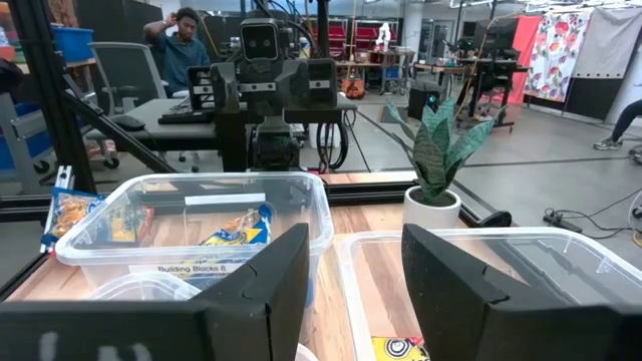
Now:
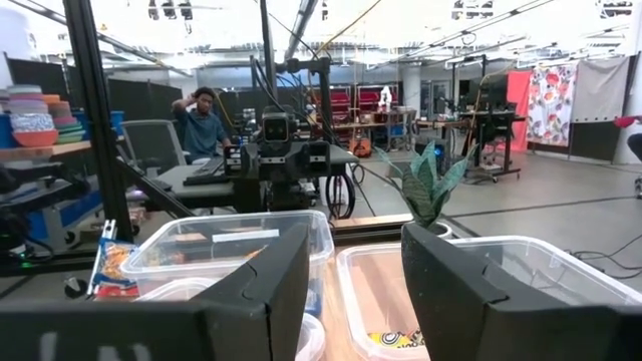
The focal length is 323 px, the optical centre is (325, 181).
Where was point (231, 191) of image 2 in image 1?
[212, 133]
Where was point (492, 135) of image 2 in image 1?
[490, 85]
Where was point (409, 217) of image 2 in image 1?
[413, 177]
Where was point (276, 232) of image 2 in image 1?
[262, 196]
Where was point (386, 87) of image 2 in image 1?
[386, 24]
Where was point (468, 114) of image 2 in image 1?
[470, 61]
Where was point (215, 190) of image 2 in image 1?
[194, 131]
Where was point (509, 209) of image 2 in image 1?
[497, 163]
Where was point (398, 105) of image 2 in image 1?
[396, 45]
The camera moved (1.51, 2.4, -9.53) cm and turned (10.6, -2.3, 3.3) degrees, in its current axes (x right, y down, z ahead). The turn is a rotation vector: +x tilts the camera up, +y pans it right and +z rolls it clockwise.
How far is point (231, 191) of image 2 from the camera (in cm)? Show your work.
In image 1: (212, 133)
Lens distortion: small
With the camera's turn undone = (212, 133) rotated by (-10.6, 2.3, -3.3) degrees = (226, 199)
Shift in y = 199 − 191 = 8 px, too small to triangulate
Depth by eye ≈ 108.8 cm
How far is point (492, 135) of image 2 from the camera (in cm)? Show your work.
In image 1: (490, 85)
Lens distortion: small
With the camera's turn undone = (490, 85) rotated by (-10.6, 2.3, -3.3) degrees = (496, 137)
Shift in x = 496 − 492 = 4 px, too small to triangulate
Depth by eye ≈ 459.1 cm
